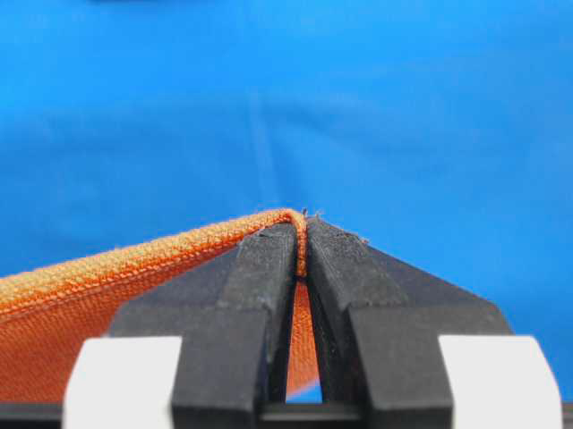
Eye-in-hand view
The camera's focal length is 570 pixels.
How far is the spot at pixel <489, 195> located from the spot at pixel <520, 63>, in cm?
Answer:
Around 11 cm.
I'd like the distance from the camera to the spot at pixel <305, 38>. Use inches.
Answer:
About 16 in.
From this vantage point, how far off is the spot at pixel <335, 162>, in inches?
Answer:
14 in from the camera.
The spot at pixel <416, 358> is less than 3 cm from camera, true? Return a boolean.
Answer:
False
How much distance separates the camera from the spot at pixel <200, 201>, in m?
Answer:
It's about 0.36 m away.
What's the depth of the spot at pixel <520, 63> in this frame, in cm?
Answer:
Around 40 cm.
